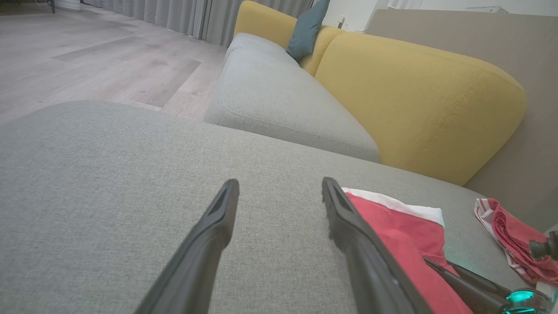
Input: What's the depth of the spot at pixel x=454, y=79 in this frame?
Options: 47 inches | 96 inches | 23 inches
Output: 23 inches
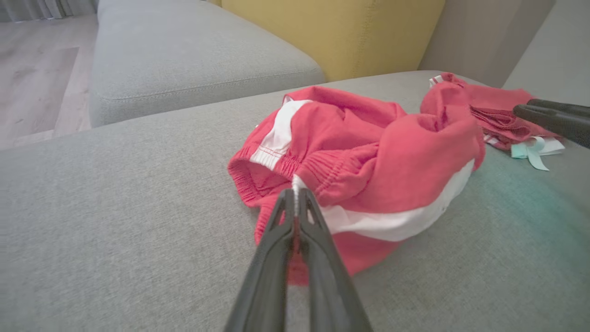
Input: What's the depth of the spot at pixel x=71, y=251 in this frame?
Options: 1 inch | 3 inches | 13 inches | 6 inches
Output: 6 inches
